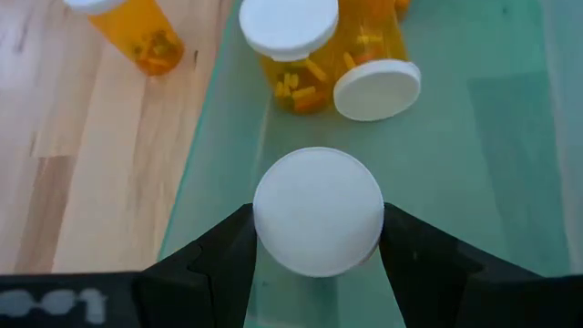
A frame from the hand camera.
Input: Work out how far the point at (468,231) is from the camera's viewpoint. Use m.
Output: That's 0.155 metres.
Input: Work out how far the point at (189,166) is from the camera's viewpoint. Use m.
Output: That's 0.191 metres.
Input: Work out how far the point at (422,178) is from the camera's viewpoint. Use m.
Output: That's 0.168 metres.
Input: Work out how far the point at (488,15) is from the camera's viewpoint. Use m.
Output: That's 0.196 metres.
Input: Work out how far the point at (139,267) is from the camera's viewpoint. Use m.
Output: That's 0.173 metres.
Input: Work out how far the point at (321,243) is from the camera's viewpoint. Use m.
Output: That's 0.096 metres.
